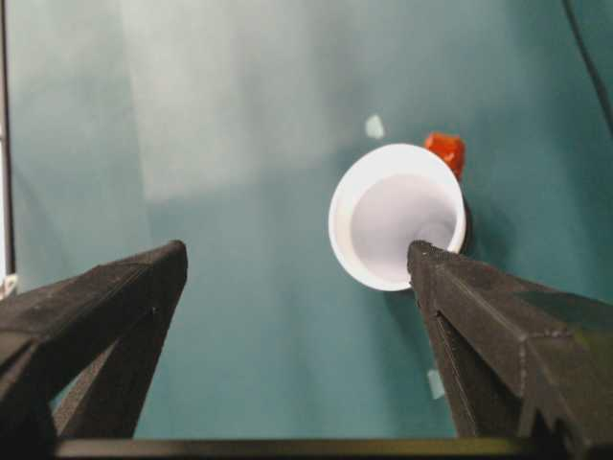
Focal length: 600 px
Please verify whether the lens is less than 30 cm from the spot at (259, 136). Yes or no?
No

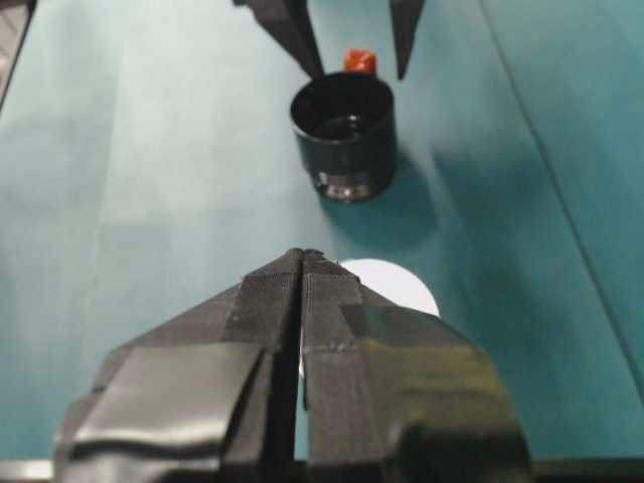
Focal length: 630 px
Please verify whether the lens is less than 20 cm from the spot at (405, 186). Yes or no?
No

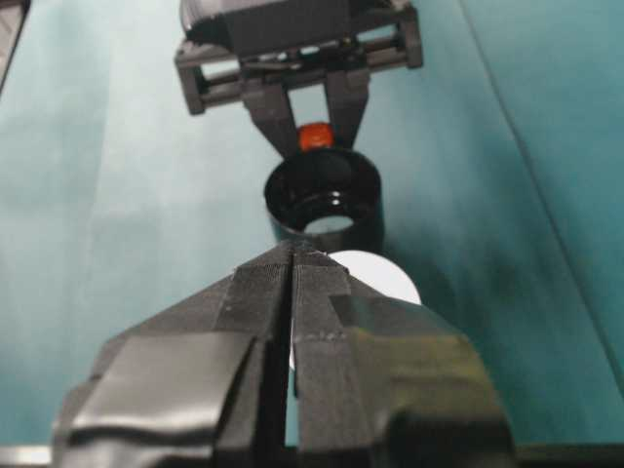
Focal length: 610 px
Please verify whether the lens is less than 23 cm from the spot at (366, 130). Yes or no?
No

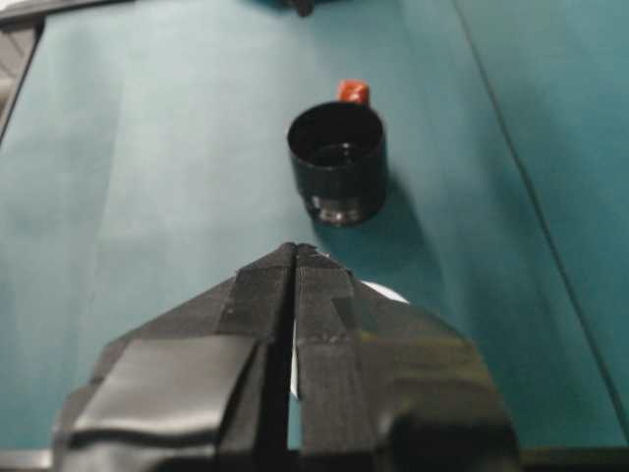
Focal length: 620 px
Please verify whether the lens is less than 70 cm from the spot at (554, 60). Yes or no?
Yes

